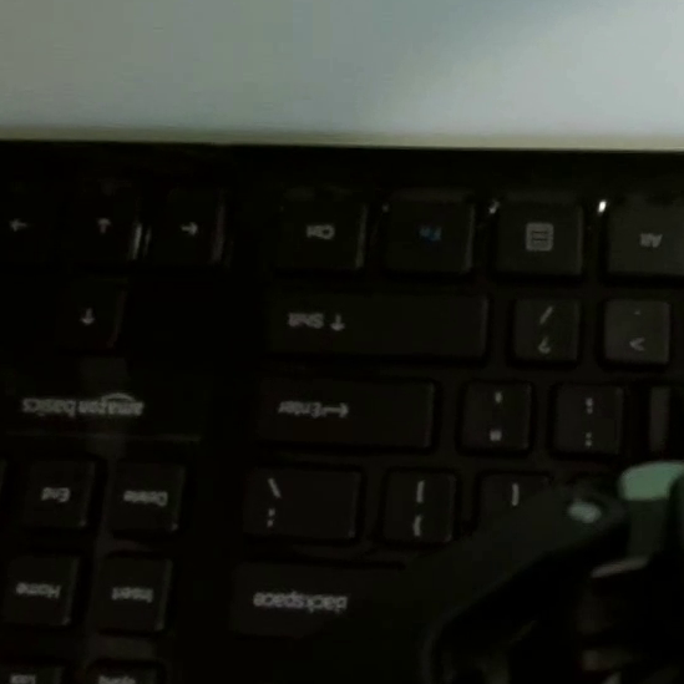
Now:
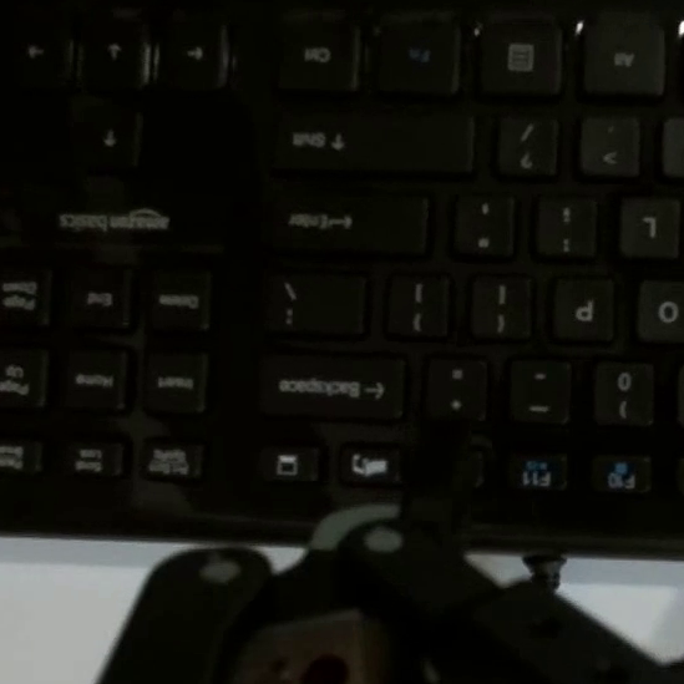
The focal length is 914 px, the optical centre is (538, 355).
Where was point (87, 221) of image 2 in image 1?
[53, 405]
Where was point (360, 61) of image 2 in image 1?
[366, 239]
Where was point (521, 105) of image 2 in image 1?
[539, 286]
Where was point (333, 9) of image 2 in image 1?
[340, 186]
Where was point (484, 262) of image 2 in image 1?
[495, 457]
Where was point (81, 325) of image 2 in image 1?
[31, 525]
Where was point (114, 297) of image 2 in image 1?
[72, 492]
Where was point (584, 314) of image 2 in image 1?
hidden
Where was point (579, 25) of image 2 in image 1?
[602, 205]
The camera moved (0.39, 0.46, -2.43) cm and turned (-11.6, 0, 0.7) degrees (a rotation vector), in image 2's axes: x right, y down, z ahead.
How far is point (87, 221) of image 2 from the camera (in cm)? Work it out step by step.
In image 1: (53, 405)
Lens distortion: small
Corrected for the turn = (53, 405) rotated by (11.6, 0, -0.7) degrees = (48, 225)
Shift in x = 48 - 87 = -39 px
Pixels from centre = 48 - 538 = -490 px
Depth = (focal length * move right - pixels from centre * move ahead) / shift = (914 * 0.39 - (-490) * (-2.43)) / (-39) = (356.46 - 1190.7) / (-39) = -834.24 / (-39) = 21.4 cm
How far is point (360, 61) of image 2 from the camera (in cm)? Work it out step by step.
In image 1: (366, 239)
Lens distortion: small
Corrected for the turn = (366, 239) rotated by (11.6, 0, -0.7) degrees = (355, 46)
Shift in y = 46 - 61 = -15 px
Pixels from centre = 46 - 355 = -309 px
Depth = (focal length * move down - pixels from centre * move ahead) / shift = (914 * 0.46 - (-309) * (-2.43)) / (-15) = (420.44 - 750.87) / (-15) = -330.43 / (-15) = 22.0 cm
